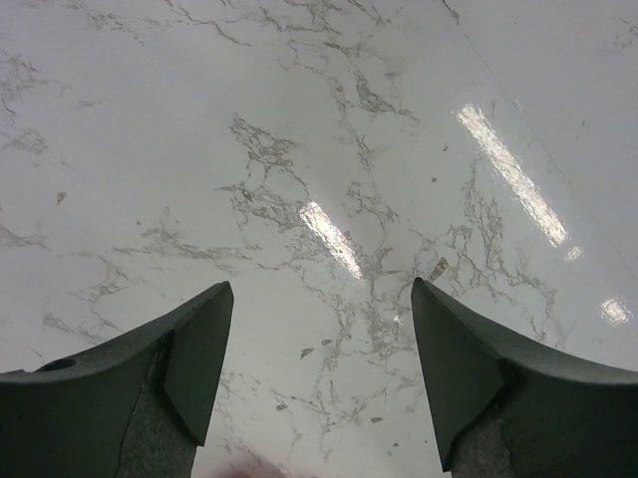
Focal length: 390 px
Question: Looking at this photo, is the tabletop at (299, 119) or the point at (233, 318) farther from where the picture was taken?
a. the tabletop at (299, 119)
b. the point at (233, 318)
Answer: b

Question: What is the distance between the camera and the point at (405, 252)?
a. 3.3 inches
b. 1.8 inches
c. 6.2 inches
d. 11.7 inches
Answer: d

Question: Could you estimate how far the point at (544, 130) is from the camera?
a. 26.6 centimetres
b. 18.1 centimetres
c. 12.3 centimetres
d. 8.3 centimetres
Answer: a

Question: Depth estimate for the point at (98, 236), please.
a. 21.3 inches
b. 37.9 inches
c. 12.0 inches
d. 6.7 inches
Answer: c

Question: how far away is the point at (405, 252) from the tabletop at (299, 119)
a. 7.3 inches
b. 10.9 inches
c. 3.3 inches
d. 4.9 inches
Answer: d

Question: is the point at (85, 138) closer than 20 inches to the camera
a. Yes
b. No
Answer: a

